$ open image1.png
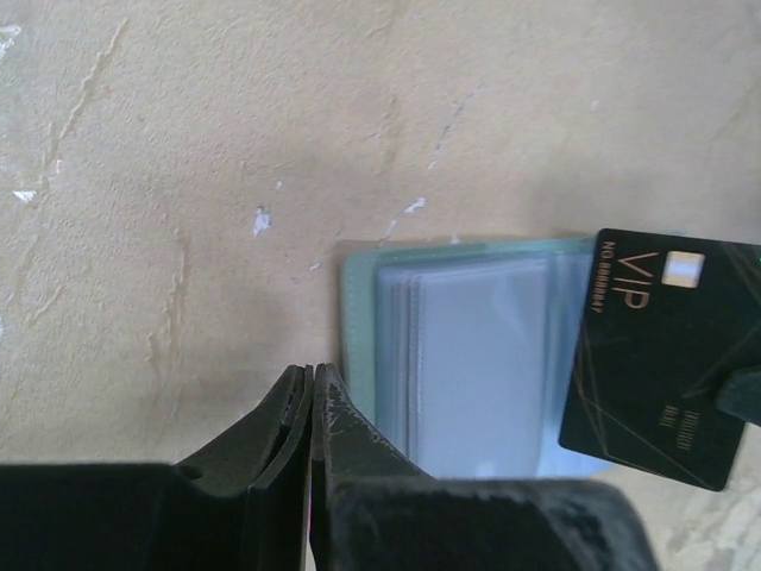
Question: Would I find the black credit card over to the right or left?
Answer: right

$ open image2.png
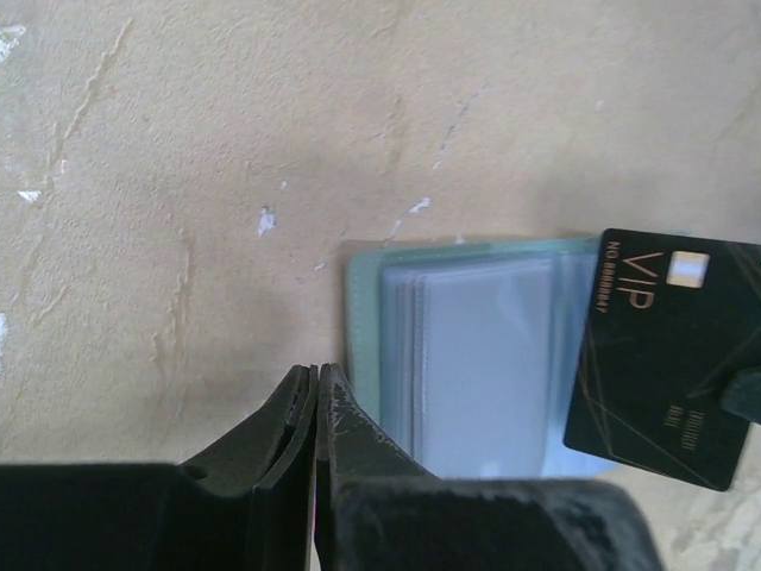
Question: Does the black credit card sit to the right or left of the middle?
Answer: right

